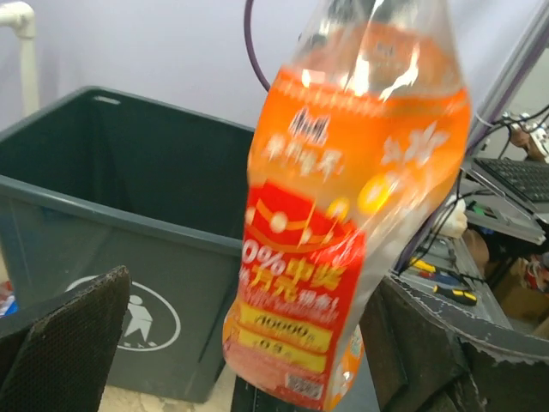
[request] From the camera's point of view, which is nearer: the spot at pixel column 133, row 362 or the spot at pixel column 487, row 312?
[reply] the spot at pixel column 133, row 362
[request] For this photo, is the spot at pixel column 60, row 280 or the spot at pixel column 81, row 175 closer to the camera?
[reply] the spot at pixel column 60, row 280
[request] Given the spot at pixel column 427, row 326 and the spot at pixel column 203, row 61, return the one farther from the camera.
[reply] the spot at pixel column 203, row 61
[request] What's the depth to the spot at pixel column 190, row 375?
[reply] 48.7 centimeters
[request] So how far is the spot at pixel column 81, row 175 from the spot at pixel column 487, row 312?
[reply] 91.2 centimeters
